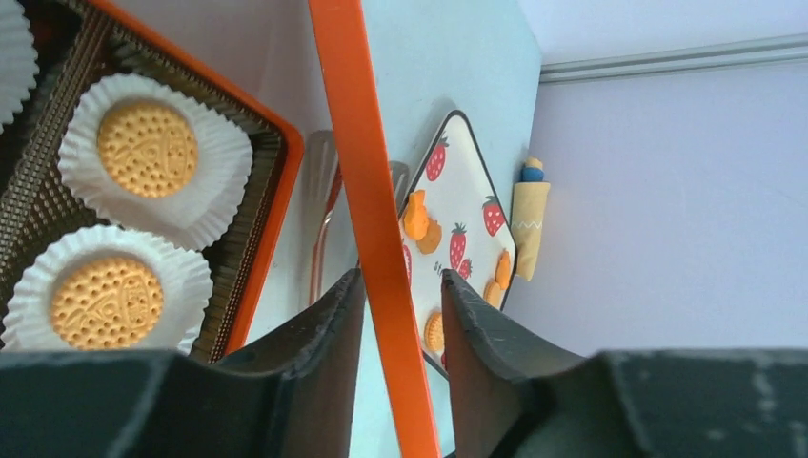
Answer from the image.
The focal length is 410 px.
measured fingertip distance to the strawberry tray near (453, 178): 15 inches
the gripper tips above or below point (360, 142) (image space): below
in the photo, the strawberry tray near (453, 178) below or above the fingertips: above
